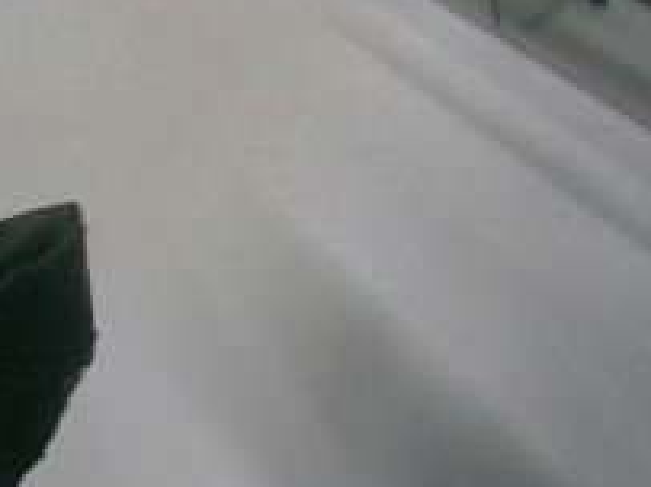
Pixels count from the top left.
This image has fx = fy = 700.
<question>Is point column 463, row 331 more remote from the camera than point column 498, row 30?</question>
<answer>no</answer>
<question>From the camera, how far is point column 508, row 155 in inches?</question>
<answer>6.5 in</answer>
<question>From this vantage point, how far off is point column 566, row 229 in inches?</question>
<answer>6.0 in</answer>
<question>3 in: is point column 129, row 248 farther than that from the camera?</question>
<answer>yes</answer>
